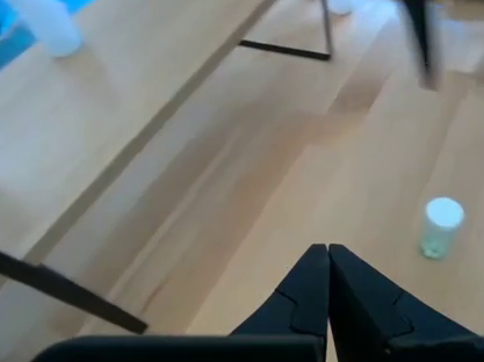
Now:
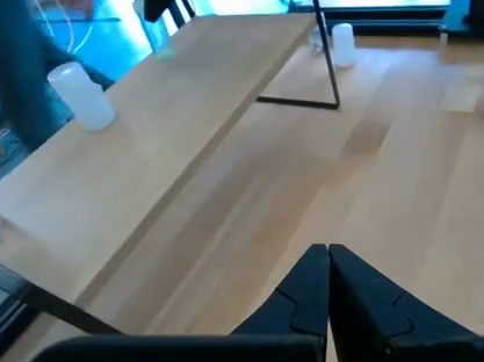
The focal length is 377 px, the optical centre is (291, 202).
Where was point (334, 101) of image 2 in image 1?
[326, 51]
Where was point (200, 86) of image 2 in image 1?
[178, 20]
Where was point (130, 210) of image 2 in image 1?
[92, 156]
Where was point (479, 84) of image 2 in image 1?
[483, 42]
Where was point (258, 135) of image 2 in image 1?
[242, 83]
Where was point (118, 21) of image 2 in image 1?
out of view
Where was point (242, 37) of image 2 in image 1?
out of view
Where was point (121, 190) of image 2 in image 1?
[82, 133]
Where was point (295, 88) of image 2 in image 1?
[285, 34]
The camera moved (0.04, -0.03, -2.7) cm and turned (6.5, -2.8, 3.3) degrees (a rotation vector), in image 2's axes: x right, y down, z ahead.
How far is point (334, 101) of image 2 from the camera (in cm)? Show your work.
Same point in image 1: (326, 51)
Lens distortion: small
With the camera's turn undone = (326, 51) rotated by (-6.5, 2.8, -3.3) degrees = (336, 96)
Disparity in y = 96 − 101 = -5 px, too small to triangulate
Depth by eye ≈ 57.5 cm
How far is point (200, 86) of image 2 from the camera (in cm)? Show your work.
Same point in image 1: (178, 20)
Lens distortion: small
With the camera's turn undone = (178, 20) rotated by (-6.5, 2.8, -3.3) degrees = (194, 78)
Disparity in y = 78 − 86 = -8 px, too small to triangulate
Depth by eye ≈ 39.7 cm
